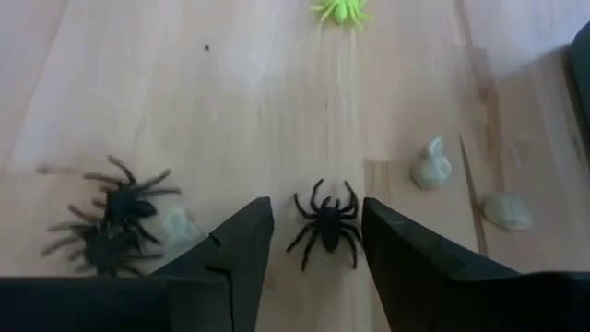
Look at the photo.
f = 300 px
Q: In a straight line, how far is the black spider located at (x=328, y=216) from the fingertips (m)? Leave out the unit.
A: 0.003
